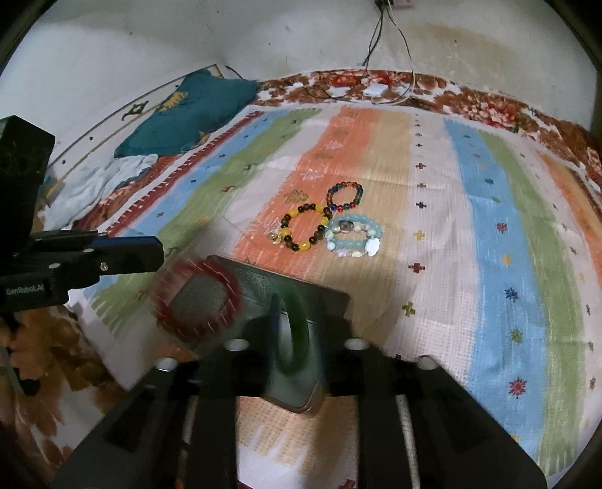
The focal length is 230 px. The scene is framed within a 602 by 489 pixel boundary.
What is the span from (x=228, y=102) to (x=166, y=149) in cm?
32.4

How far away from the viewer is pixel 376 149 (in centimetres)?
43.5

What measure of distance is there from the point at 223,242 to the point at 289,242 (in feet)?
0.321

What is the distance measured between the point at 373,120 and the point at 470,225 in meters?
0.422

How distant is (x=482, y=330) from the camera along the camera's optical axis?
0.560 feet

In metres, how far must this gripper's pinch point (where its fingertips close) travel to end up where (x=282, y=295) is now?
0.045

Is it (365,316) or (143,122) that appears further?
(143,122)

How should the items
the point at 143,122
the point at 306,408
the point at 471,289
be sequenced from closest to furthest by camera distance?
the point at 306,408
the point at 471,289
the point at 143,122

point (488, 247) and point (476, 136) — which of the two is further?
point (476, 136)

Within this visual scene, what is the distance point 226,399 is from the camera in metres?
0.055

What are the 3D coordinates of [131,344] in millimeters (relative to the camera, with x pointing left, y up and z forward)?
(212, -123, 214)

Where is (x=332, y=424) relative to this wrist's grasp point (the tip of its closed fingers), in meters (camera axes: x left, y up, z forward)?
(-0.025, -0.111, 0.019)

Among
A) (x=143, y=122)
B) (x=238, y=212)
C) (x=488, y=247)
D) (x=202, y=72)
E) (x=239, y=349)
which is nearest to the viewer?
(x=239, y=349)

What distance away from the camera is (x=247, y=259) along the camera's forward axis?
11.47 inches

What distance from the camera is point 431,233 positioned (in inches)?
10.61

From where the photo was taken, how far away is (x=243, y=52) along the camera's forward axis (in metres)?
0.898

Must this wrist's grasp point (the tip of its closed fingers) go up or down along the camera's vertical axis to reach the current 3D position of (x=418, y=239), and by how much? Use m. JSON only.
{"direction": "up", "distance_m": 0.046}

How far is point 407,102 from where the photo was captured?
2.007 feet

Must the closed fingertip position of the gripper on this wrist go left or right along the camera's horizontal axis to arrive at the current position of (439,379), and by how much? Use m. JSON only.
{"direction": "right", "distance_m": 0.043}

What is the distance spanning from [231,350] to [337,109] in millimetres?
734

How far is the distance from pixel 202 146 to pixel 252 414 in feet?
2.305

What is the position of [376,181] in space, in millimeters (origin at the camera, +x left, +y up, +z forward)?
(-126, 108, 360)

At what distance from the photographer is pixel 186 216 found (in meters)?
0.385

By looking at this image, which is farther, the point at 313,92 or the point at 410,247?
the point at 313,92

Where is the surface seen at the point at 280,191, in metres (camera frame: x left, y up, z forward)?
(0.034, 0.092, 0.381)

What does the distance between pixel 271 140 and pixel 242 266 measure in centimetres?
45.1

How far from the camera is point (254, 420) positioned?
6.23 inches
